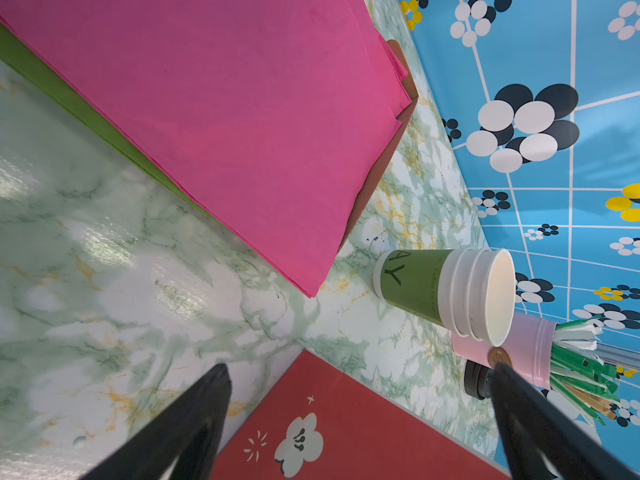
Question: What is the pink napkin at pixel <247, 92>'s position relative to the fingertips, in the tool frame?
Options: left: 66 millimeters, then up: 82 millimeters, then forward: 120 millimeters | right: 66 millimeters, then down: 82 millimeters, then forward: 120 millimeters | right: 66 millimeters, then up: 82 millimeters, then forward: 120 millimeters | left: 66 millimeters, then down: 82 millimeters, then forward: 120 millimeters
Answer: left: 66 millimeters, then up: 82 millimeters, then forward: 120 millimeters

